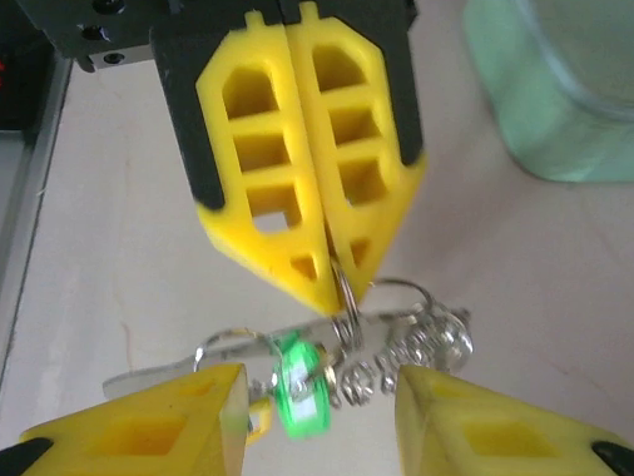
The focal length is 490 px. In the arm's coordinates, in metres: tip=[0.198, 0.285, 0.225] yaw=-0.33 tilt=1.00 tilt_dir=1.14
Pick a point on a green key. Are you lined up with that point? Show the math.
Green key: at (303, 412)
Where the gripper would land, going straight down: (313, 400)
Error right in the image ≈ -0.001 m
Error up in the image ≈ -0.003 m
Image right, in the arm's axes = (cos(yaw), sin(yaw)) = (cos(-0.33), sin(-0.33)) = (0.946, -0.324)
Image up, in the arm's axes = (-sin(yaw), cos(yaw)) = (0.324, 0.946)
Move = error right × image right + error up × image up = -0.001 × (0.946, -0.324) + (-0.003) × (0.324, 0.946) = (-0.002, -0.003) m
Target = tip + move = (0.198, 0.285) + (-0.002, -0.003) = (0.196, 0.282) m
Length of the move = √((-0.002)² + (-0.003)²) = 0.004 m
Lined up (within 0.02 m)? 0.004 < 0.02, so yes
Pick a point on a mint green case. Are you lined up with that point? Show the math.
Mint green case: at (593, 16)
Where the gripper would land, going straight down: (313, 400)
Error right in the image ≈ 0.230 m
Error up in the image ≈ 0.303 m
Image right, in the arm's axes = (cos(yaw), sin(yaw)) = (cos(-0.33), sin(-0.33)) = (0.946, -0.324)
Image up, in the arm's axes = (-sin(yaw), cos(yaw)) = (0.324, 0.946)
Move = error right × image right + error up × image up = 0.230 × (0.946, -0.324) + 0.303 × (0.324, 0.946) = (0.316, 0.212) m
Target = tip + move = (0.198, 0.285) + (0.316, 0.212) = (0.514, 0.497) m
Length of the move = √(0.316² + 0.212²) = 0.381 m
Lined up (within 0.02 m)? 0.381 ≥ 0.02, so no
